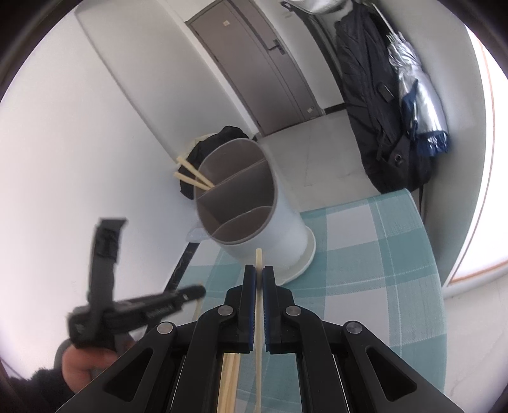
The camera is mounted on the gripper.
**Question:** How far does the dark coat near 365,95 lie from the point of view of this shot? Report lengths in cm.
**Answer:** I'd estimate 26.0 centimeters.

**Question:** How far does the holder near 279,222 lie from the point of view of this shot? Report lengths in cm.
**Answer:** I'd estimate 20.8 centimeters.

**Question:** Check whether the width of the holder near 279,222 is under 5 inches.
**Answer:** Yes.

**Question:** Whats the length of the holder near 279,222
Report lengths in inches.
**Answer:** That's around 8.0 inches.

